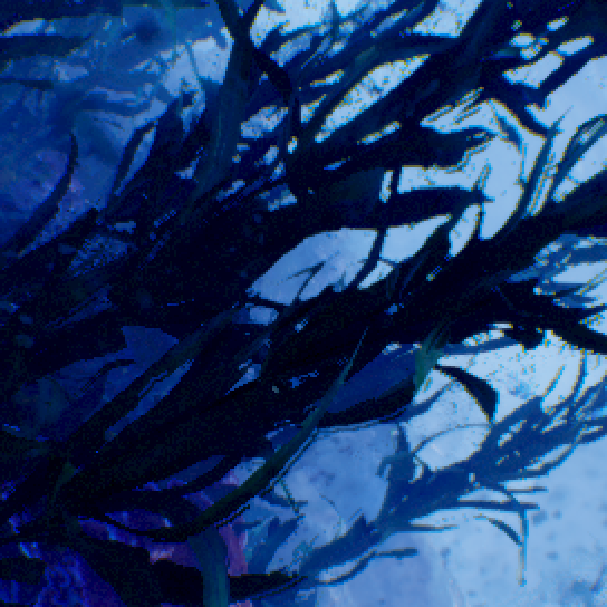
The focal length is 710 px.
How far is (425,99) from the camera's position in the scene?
253 cm

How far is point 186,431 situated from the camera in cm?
205

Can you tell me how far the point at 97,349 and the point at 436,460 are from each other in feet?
144

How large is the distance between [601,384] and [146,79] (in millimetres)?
4929

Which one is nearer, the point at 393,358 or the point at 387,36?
the point at 387,36

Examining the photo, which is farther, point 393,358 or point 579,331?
point 393,358

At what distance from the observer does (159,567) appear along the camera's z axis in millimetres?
2147

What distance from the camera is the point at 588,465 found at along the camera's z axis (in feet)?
103

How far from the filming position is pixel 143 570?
201cm

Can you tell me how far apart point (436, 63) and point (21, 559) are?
2204 mm

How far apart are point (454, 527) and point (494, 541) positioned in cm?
194

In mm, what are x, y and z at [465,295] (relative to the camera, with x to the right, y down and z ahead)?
(450, -14, 2038)

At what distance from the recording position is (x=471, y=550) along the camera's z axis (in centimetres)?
3283

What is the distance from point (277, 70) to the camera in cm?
254

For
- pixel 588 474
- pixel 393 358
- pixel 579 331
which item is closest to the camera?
pixel 579 331

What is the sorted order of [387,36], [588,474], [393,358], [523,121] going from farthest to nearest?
[588,474] → [393,358] → [387,36] → [523,121]

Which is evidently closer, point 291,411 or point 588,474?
point 291,411

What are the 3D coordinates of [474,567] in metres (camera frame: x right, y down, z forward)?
(6.78, 10.68, 28.20)

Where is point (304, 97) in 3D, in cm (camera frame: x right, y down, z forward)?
(0, -92, 333)

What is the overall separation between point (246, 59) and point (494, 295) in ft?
3.58

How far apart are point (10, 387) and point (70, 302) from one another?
0.46m

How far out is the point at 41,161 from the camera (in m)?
8.22

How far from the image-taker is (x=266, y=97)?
3.37 meters
